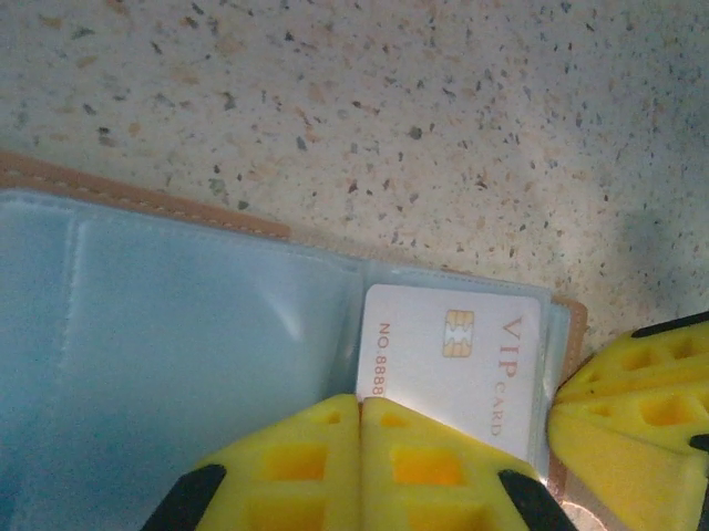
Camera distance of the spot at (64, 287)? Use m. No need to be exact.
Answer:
0.07
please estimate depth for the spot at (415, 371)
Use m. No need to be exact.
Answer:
0.10
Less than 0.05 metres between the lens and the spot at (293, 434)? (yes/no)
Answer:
No.
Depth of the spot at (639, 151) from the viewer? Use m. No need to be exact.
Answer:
0.15
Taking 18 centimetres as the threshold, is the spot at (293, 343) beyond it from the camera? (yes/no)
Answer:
No.
